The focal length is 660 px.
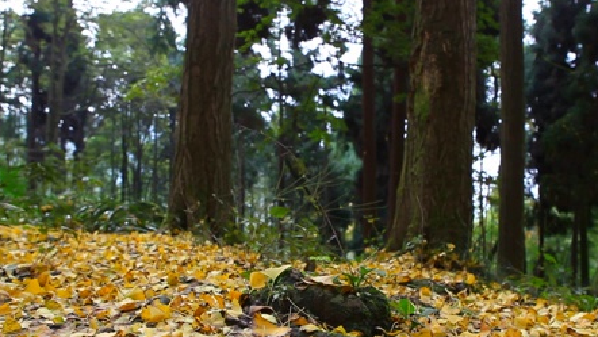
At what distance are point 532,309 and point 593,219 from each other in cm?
1832

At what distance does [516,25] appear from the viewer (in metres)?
7.71

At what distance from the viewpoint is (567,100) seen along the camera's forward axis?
1716 centimetres

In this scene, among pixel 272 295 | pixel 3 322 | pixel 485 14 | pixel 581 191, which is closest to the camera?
pixel 3 322

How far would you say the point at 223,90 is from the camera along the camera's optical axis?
22.0 ft

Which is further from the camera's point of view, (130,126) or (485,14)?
(130,126)

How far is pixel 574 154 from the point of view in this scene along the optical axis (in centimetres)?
1610

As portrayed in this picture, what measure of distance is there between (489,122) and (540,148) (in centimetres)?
235

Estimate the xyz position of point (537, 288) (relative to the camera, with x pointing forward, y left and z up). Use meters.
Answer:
(4.77, -1.77, -0.89)

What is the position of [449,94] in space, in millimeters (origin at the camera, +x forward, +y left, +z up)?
(5304, -1234, 609)

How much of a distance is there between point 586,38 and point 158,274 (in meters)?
16.0

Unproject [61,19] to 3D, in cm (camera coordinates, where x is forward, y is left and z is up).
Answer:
(2629, 926, 582)

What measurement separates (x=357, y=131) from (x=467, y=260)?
1225 centimetres

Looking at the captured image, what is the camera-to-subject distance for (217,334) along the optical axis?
2.17 meters

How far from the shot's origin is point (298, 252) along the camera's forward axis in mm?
3787

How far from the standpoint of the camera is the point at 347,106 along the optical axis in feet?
55.8

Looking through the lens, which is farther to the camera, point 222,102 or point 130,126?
point 130,126

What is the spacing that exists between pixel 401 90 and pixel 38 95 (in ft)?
66.8

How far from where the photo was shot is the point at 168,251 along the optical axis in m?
4.64

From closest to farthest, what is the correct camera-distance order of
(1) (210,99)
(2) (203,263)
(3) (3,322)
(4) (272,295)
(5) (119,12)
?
(3) (3,322) < (4) (272,295) < (2) (203,263) < (1) (210,99) < (5) (119,12)

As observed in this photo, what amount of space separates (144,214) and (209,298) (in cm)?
501

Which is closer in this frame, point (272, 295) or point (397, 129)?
point (272, 295)

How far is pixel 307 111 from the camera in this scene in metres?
13.1
